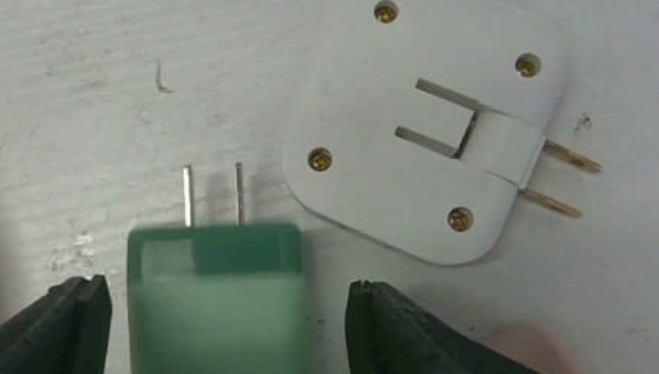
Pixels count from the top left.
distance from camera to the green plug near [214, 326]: 5.9 inches
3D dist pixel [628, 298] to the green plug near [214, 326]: 4.1 inches
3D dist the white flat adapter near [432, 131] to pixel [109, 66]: 3.6 inches
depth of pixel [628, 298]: 7.0 inches
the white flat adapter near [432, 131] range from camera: 6.6 inches
